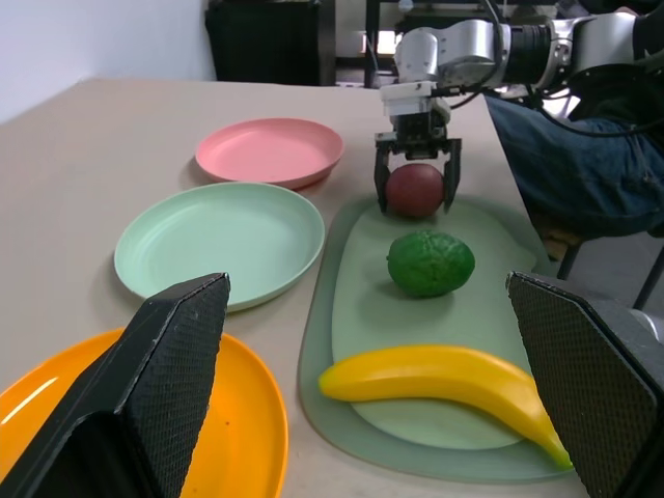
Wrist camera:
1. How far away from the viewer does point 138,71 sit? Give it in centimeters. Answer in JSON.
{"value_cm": 97.0}
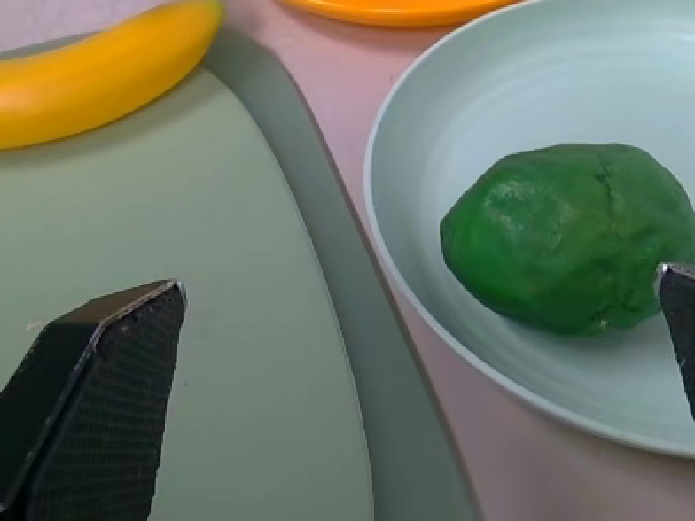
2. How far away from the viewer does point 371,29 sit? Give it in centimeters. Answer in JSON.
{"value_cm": 30.7}
